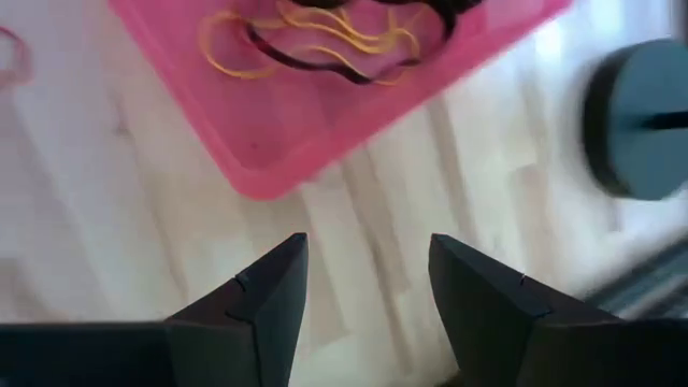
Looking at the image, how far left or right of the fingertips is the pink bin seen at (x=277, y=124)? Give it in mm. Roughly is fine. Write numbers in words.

Left: fifty-four millimetres

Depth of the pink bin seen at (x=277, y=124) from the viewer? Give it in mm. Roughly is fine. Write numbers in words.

Two hundred thirty-five millimetres

